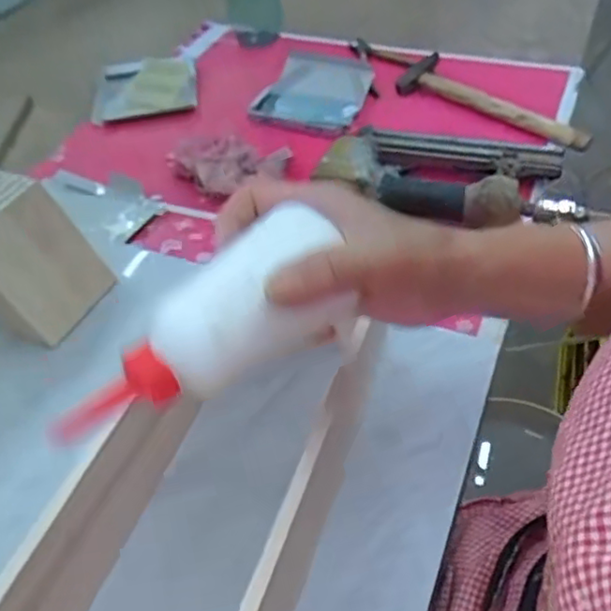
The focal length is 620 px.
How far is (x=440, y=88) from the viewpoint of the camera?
2.558ft

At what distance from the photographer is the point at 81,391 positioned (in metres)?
0.502

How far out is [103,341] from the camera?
52.4 centimetres

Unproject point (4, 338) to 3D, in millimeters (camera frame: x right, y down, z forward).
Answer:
(-251, 28, 519)

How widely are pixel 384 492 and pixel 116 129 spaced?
58.9 cm

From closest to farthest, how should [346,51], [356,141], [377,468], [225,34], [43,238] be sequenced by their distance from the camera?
1. [377,468]
2. [43,238]
3. [356,141]
4. [346,51]
5. [225,34]

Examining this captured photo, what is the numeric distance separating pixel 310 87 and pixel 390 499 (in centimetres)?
56.1

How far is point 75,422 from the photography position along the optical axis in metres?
0.260

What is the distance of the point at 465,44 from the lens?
85.8 cm

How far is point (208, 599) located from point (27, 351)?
26.2cm

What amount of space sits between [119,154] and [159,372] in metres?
0.553

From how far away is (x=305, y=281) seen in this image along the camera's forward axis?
0.277 m

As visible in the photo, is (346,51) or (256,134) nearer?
(256,134)

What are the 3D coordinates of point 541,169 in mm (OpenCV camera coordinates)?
(234, -135, 616)

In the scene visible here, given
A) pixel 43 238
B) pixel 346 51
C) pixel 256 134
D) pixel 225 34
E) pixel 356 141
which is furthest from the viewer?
pixel 225 34

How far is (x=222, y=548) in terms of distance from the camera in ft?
1.290

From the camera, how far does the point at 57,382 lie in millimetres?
501

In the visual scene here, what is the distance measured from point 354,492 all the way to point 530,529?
4.31 inches

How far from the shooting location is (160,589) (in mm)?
366

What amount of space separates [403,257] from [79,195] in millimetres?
508

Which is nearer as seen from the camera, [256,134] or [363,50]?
[256,134]

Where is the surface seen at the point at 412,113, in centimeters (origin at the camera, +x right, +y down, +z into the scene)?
(13.2, -23.6, 76.6)

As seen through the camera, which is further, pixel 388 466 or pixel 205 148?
pixel 205 148
